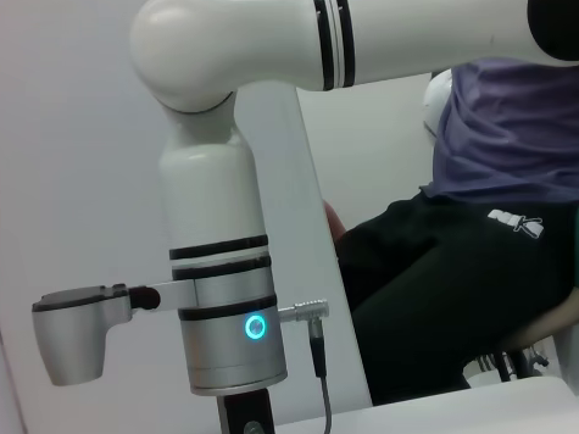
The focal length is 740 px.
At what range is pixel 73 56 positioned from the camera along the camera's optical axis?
2.686ft

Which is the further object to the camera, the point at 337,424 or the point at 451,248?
the point at 451,248

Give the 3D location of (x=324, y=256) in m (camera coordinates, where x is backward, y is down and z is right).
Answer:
(-0.816, 0.044, 0.039)

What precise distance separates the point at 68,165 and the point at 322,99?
139.5cm

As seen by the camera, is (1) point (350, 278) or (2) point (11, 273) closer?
(2) point (11, 273)

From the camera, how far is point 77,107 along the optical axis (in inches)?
32.43

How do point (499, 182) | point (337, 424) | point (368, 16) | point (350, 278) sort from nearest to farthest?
point (368, 16) < point (337, 424) < point (499, 182) < point (350, 278)

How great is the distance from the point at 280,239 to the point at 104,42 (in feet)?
0.95

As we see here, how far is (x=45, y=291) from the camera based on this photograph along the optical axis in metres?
0.84

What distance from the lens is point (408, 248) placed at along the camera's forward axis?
1171 mm

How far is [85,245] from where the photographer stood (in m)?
0.84

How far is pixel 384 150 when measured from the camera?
215.1cm

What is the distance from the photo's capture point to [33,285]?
2.769 feet

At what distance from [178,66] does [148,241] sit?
15.68 inches

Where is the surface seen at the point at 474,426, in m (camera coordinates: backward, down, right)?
(-0.689, 0.193, 0.170)

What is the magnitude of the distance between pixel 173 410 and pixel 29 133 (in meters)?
0.35

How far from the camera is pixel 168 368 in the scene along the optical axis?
83.9cm
